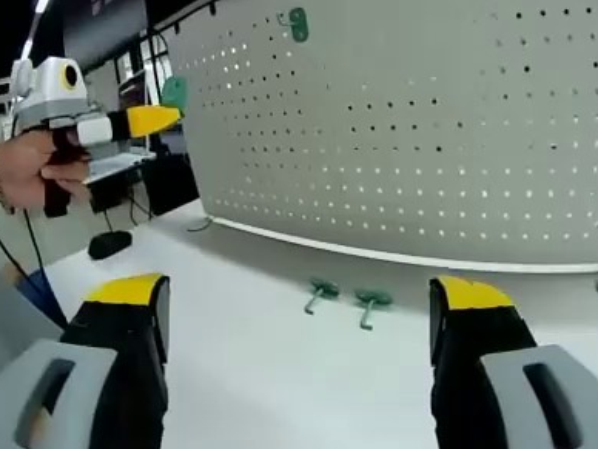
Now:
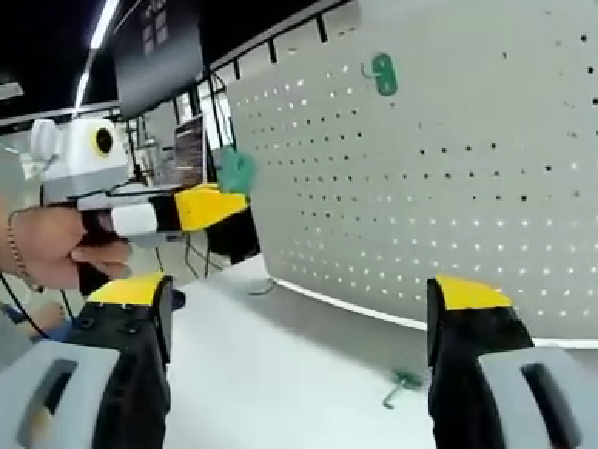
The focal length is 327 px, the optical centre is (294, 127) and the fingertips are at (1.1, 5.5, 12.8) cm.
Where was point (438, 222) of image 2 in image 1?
[363, 170]
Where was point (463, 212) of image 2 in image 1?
[385, 161]
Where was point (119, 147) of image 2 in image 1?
[81, 82]
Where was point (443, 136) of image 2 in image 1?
[369, 94]
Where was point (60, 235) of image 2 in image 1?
[33, 156]
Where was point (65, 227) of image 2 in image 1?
[37, 148]
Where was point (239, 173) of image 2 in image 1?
[176, 91]
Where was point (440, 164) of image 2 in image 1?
[365, 118]
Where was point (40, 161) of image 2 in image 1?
[19, 95]
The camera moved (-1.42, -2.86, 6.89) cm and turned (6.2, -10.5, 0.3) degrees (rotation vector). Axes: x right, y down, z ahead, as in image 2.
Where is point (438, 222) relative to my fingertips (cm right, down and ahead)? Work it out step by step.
In image 1: (363, 170)
Lens distortion: too large to triangulate
Depth ≈ 31.0 cm
Right of the camera ≈ 15.2 cm
Down from the camera ≈ 10.0 cm
Offset = (right, down, depth) − fingertips = (15.2, 10.0, 31.0) − (1.1, 5.5, 12.8) = (14.1, 4.5, 18.2) cm
Between the fingers? no
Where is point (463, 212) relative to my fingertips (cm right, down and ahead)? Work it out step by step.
In image 1: (385, 161)
Lens distortion: too large to triangulate
Depth ≈ 28.8 cm
Right of the camera ≈ 16.9 cm
Down from the camera ≈ 8.4 cm
Offset = (right, down, depth) − fingertips = (16.9, 8.4, 28.8) − (1.1, 5.5, 12.8) = (15.8, 2.9, 16.0) cm
Between the fingers? no
